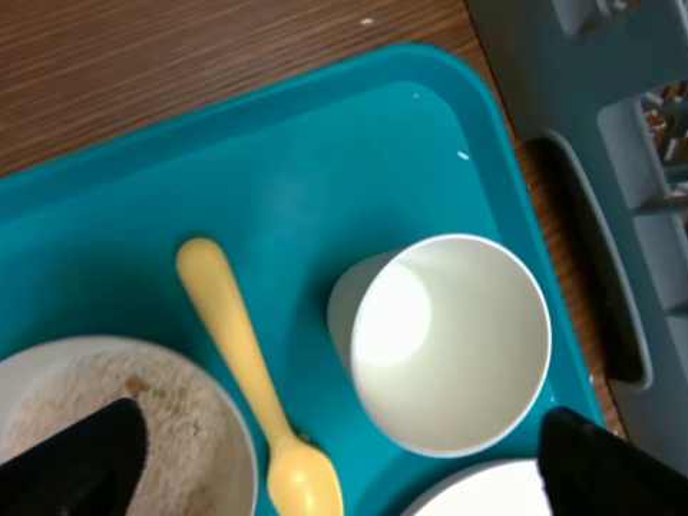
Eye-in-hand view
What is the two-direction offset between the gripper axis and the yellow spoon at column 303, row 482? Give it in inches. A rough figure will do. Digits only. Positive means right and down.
[-1, 5]
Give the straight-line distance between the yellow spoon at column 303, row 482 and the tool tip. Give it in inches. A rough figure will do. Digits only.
6
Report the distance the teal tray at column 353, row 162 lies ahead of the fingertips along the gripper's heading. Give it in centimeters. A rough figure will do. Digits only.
16
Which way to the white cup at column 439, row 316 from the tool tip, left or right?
right
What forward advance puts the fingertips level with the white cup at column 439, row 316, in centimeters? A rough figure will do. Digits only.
12
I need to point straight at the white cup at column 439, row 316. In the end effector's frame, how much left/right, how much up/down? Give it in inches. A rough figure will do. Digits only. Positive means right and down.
[2, 2]
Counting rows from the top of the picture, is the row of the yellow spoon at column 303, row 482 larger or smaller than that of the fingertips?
larger
